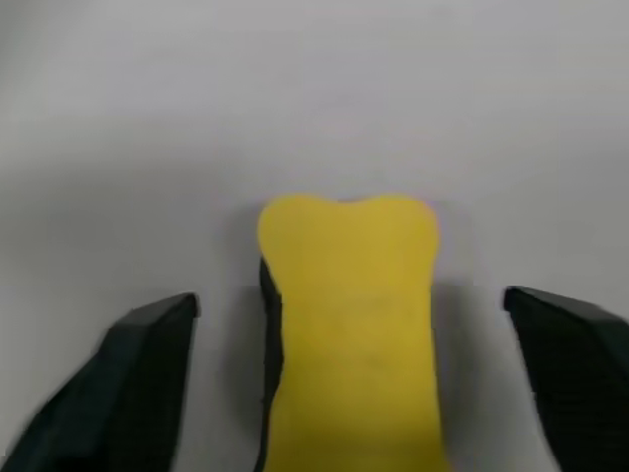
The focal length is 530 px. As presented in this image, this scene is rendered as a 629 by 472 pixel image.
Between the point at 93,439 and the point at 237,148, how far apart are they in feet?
0.297

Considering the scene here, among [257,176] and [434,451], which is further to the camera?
[257,176]

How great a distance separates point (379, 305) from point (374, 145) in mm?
53

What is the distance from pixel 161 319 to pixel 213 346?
33 millimetres

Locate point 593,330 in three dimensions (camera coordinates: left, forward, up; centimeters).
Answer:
(-4.0, 7.6, -1.4)

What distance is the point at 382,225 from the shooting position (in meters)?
0.110

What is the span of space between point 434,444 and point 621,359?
1.42 inches

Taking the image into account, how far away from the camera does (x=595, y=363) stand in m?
0.076

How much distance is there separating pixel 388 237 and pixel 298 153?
41 millimetres

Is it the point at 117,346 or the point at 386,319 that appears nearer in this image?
the point at 117,346

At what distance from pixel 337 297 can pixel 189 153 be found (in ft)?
0.195

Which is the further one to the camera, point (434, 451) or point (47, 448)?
point (434, 451)

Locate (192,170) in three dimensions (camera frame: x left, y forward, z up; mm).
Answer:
(31, 133, 16)

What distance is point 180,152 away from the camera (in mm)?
135

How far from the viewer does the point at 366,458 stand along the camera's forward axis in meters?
0.090

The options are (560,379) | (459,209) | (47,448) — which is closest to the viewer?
(47,448)

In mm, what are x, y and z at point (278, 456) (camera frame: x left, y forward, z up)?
(6, 89, -38)

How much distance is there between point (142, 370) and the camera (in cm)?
7.2

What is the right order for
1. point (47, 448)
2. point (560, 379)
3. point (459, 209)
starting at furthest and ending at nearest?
point (459, 209)
point (560, 379)
point (47, 448)

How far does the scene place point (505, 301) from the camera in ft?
0.328

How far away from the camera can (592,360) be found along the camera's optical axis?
0.076 metres

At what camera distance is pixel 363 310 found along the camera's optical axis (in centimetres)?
10.1

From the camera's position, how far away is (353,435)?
0.299 feet
